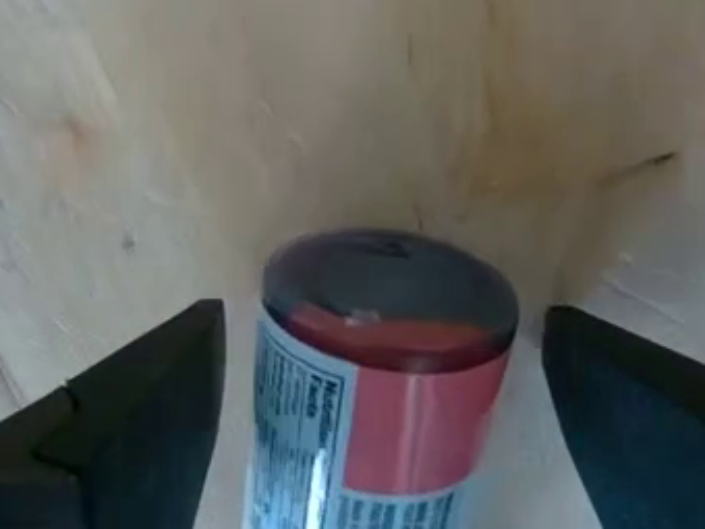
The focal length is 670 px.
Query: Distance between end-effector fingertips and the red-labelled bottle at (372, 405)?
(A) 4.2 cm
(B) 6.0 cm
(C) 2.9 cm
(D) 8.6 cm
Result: (C) 2.9 cm
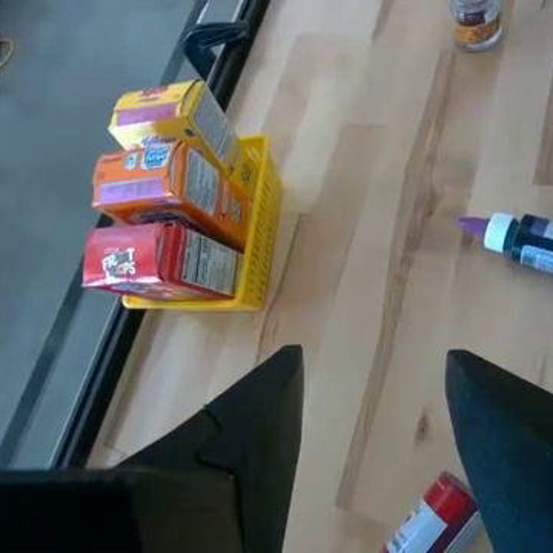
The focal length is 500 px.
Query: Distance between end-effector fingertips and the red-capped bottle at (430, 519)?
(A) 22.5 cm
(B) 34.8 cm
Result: (A) 22.5 cm
